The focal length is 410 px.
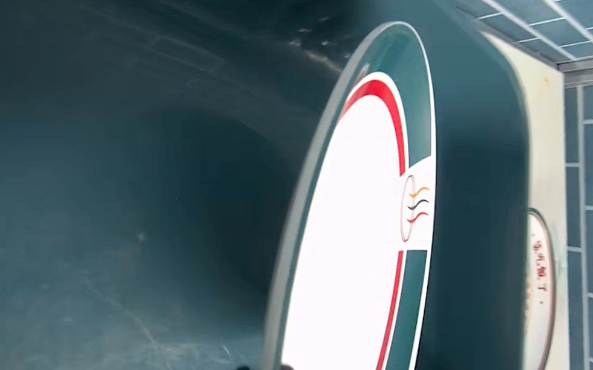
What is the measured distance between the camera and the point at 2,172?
0.13 metres

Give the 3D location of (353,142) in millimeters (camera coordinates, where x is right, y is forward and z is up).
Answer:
(21, 159, 15)

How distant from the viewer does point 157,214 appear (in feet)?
0.56

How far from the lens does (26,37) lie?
0.433 ft

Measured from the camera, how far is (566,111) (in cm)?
70.7

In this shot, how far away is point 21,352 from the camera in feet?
0.45

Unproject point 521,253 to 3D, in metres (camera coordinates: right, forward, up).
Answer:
(0.144, 0.282, -0.040)

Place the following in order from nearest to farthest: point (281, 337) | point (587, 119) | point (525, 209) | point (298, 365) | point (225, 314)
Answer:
point (281, 337), point (298, 365), point (225, 314), point (525, 209), point (587, 119)

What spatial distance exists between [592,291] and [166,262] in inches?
29.44

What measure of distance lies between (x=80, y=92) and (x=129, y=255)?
6.3 centimetres

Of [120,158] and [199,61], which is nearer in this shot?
[120,158]

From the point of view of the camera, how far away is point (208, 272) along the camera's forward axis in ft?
0.62

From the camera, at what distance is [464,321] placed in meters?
0.30

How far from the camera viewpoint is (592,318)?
0.70 metres

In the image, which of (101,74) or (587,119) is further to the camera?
(587,119)

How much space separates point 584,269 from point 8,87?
0.81 metres

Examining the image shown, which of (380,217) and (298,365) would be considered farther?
(380,217)

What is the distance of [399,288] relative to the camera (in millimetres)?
228

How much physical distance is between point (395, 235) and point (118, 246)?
13.5cm

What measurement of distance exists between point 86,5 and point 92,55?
0.02 m

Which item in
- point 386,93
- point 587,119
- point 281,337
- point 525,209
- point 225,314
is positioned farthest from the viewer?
point 587,119

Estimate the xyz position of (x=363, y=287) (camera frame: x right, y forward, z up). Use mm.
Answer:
(29, 192, -43)
